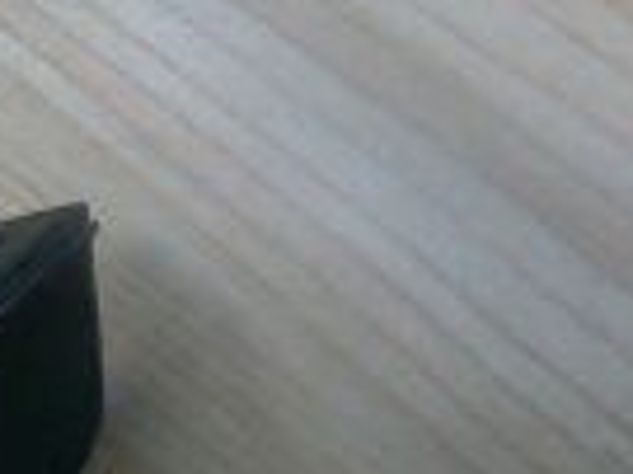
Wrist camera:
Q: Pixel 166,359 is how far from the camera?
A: 10.9 cm
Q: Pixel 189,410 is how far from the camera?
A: 10.6 cm
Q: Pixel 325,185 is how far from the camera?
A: 11.7 cm
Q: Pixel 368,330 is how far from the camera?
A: 10.9 cm
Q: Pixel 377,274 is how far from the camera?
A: 11.2 cm
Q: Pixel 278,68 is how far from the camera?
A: 12.5 cm
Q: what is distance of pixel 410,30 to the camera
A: 12.6 cm
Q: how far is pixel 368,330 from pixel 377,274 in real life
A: 0.7 cm
